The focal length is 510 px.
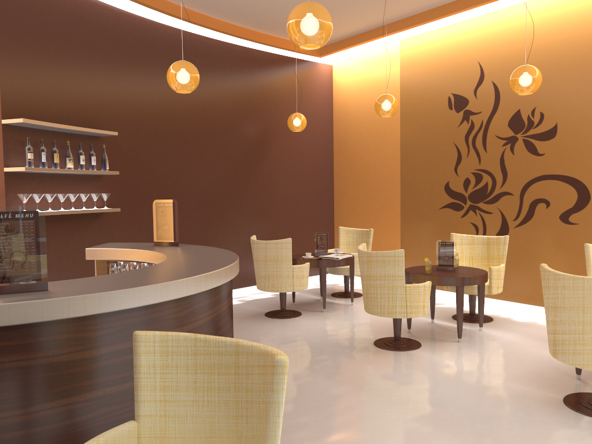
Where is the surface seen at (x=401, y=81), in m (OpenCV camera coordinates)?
(1.63, -2.16, 7.90)

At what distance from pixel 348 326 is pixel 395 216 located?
107 inches

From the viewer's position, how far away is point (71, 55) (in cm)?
557

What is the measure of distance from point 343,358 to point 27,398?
120 inches

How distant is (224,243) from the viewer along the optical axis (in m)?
7.65

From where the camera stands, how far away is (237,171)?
7799mm

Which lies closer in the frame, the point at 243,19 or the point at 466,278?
the point at 466,278

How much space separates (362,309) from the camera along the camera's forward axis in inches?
269

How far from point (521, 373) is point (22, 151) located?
503 cm

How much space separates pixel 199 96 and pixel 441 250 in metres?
3.96

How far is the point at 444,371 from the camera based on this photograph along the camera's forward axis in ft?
14.5

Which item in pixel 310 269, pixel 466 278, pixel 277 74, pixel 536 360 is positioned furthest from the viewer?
pixel 310 269

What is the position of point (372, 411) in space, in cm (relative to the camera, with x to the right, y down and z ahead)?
(54, 135, 363)

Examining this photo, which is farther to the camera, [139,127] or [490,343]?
[139,127]

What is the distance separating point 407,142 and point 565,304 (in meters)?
4.74

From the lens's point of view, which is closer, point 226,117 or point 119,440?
point 119,440

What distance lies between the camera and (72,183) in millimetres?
5598

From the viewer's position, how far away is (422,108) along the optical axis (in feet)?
25.0

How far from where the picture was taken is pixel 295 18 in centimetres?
320

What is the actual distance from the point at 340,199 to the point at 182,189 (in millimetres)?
3094

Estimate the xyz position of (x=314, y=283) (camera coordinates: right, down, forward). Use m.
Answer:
(0.31, 1.05, 8.78)

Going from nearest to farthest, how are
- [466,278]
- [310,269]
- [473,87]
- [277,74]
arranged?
[466,278], [473,87], [277,74], [310,269]

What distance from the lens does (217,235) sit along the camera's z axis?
24.8 feet
